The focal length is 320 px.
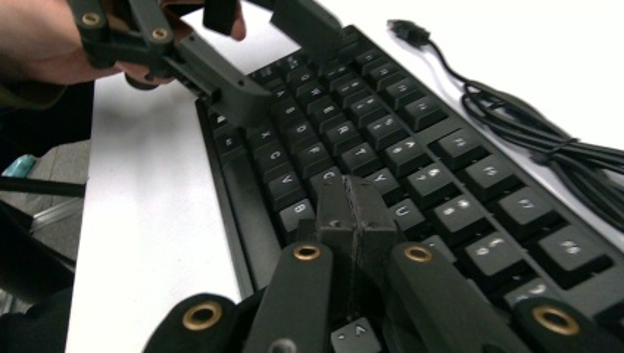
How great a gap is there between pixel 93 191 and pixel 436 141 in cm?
22.0

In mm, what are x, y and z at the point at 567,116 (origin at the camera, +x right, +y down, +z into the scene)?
(133, -31, 165)

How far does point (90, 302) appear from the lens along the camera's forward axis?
0.542ft

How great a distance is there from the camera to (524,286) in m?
0.104

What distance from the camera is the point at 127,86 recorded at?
0.965 ft

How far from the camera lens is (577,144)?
0.461 feet

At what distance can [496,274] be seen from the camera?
0.108 meters

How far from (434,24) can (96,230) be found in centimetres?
27.3

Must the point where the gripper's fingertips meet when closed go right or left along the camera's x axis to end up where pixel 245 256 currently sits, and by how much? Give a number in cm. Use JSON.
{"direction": "left", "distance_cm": 3.9}

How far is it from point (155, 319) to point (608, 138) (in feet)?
0.763

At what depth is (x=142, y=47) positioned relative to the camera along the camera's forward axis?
12.7cm

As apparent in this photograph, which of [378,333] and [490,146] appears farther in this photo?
[490,146]

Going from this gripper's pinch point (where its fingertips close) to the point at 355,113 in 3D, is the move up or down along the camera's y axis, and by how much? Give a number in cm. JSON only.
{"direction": "up", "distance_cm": 4.0}

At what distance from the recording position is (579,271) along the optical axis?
10.3cm

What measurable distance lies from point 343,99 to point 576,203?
0.120 m

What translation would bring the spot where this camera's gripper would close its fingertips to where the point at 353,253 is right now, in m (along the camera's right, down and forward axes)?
(0.000, 0.010, -0.043)

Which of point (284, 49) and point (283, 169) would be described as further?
point (284, 49)

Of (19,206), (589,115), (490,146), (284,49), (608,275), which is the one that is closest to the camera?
(608,275)

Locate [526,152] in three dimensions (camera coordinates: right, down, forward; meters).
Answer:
(0.106, -0.012, 0.157)

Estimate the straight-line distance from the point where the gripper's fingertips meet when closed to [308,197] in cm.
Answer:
4.4

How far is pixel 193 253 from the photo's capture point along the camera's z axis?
0.167 meters

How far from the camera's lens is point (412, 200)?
139mm

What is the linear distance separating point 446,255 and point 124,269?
6.37 inches

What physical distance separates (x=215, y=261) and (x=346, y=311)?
0.340 feet

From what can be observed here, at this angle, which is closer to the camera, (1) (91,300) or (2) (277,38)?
(1) (91,300)

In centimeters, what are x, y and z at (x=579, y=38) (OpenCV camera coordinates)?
(16.5, -8.5, 19.6)

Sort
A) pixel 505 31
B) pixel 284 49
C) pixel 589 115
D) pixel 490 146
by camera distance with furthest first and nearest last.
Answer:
pixel 284 49
pixel 505 31
pixel 589 115
pixel 490 146
